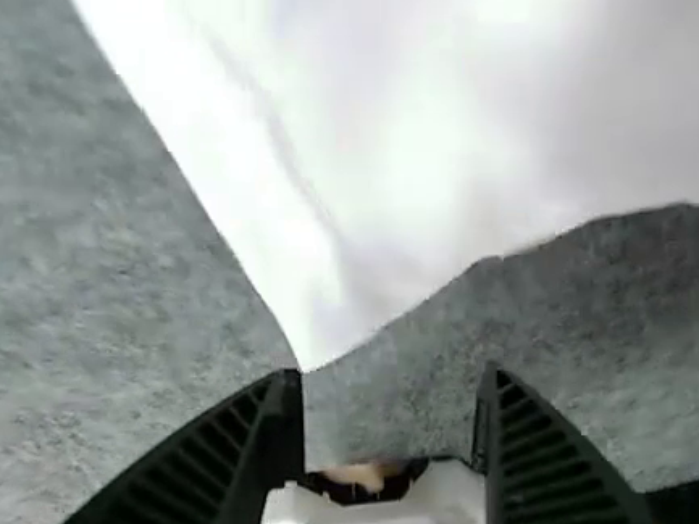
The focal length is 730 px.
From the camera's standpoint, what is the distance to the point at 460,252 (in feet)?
0.572

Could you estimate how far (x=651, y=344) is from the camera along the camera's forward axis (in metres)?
0.211

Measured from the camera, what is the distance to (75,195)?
0.524ft

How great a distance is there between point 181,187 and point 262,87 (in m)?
0.032

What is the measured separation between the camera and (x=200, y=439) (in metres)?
0.111

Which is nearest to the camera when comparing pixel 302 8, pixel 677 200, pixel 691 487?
pixel 302 8

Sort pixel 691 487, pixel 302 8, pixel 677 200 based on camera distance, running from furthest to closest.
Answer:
pixel 691 487
pixel 677 200
pixel 302 8

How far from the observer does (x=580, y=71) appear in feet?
0.481

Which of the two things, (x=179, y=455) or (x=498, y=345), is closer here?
(x=179, y=455)

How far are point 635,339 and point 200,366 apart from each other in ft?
0.401

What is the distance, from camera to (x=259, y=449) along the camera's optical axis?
0.374 feet

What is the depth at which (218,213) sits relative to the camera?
164 millimetres

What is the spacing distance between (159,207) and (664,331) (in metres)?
0.141

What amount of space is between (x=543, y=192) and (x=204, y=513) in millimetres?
105

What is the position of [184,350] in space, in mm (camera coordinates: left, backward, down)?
(45, -199, 24)

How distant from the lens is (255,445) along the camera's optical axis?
112mm

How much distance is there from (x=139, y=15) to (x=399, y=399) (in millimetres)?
135

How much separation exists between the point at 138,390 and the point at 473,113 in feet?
0.408

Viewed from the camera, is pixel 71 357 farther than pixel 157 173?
Yes

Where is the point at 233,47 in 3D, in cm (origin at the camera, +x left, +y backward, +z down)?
(2.1, -13.6, -4.0)

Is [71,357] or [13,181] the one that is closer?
[13,181]

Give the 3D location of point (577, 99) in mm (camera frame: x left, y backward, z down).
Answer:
(-46, -151, -33)

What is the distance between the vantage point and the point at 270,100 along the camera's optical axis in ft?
0.472
